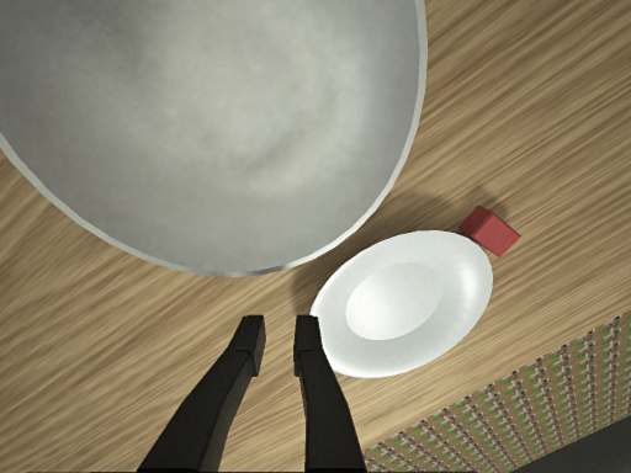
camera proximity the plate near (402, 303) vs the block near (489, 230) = The block
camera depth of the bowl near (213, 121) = 11.7 cm
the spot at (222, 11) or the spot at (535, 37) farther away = The spot at (535, 37)
